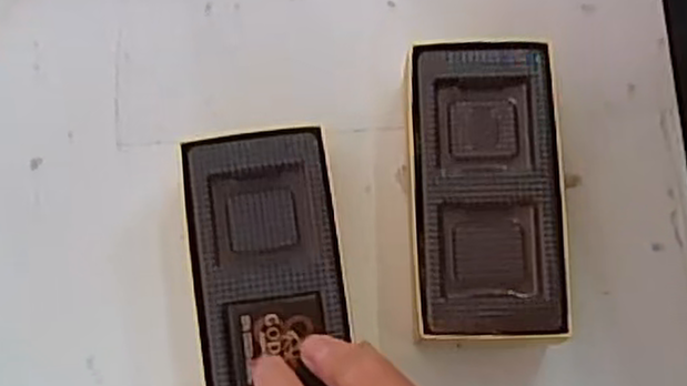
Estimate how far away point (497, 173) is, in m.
0.306
